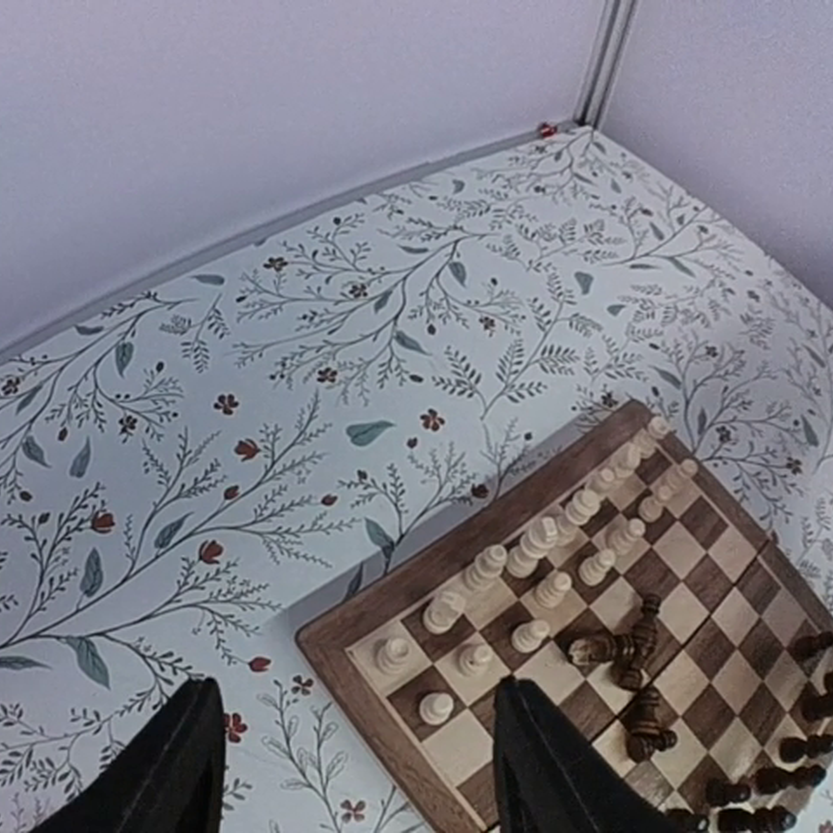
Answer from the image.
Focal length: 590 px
Depth to the dark pawn at (722, 793), please. [mm] Answer: 232 mm
For the fingers to point straight at the dark pawn at (722, 793), how much horizontal and vertical travel is needed in mm? Answer: right 198 mm, then down 202 mm
